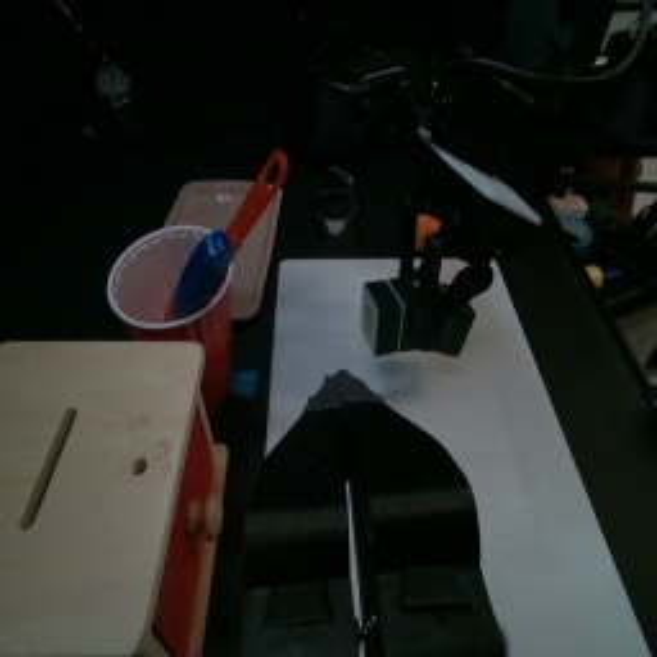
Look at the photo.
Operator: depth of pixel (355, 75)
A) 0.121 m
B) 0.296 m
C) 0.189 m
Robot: B) 0.296 m
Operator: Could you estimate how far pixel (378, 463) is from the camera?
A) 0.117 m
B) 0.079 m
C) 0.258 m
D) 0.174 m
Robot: B) 0.079 m
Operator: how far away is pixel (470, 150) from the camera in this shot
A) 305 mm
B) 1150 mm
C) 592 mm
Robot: A) 305 mm
